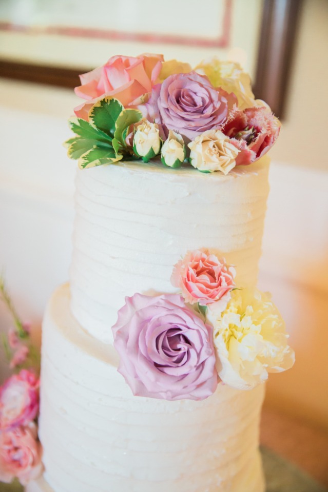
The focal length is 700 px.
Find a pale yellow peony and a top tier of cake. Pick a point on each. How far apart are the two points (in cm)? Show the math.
Pale yellow peony: at (249, 339), depth ≈ 50.7 cm
Top tier of cake: at (157, 231), depth ≈ 54.7 cm
Gap across the image ≈ 10.3 cm
Depth gap = 54.7 - 50.7 = 4.0 cm
Total distance = √(gap across the image² + depth gap²) = √(10.3² + 4.0²) = 11.0 cm
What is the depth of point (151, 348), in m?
0.511
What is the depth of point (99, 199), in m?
0.565
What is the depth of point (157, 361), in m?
0.510
